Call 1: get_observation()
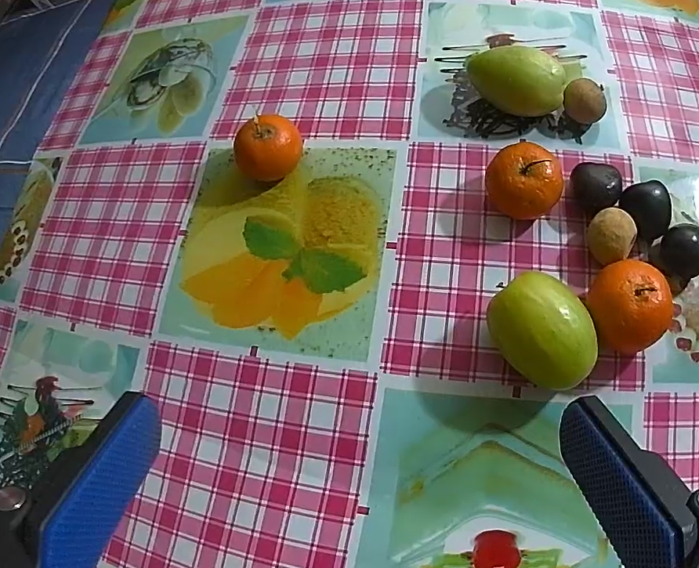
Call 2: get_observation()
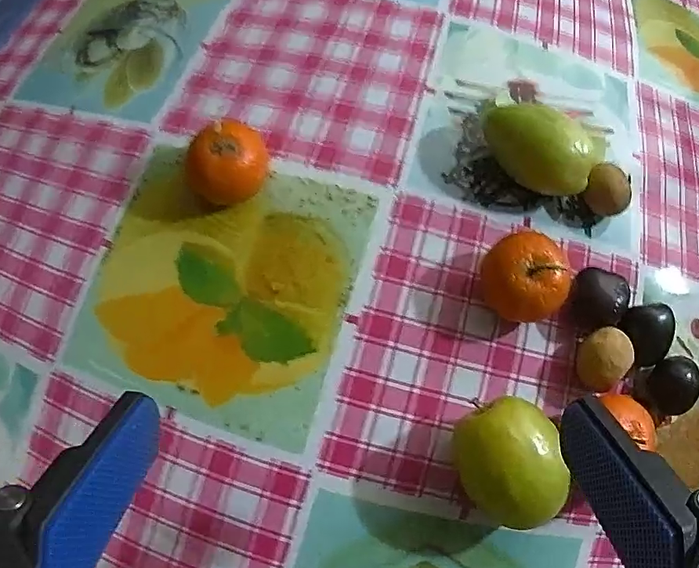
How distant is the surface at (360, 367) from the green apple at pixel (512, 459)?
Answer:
7.1 cm
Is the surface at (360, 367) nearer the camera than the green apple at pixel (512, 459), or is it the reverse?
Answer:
the green apple at pixel (512, 459)
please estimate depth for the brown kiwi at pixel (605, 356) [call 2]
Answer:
17.0 cm
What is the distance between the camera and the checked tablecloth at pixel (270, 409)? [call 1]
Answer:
21.8 cm
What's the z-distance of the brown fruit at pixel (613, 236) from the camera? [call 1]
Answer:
19.1 cm
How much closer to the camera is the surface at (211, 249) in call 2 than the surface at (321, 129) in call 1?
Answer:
6.3 cm
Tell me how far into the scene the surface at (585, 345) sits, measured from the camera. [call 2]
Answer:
17.8 cm
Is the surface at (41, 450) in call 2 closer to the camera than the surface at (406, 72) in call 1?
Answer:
yes
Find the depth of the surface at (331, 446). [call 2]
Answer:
17.9 cm
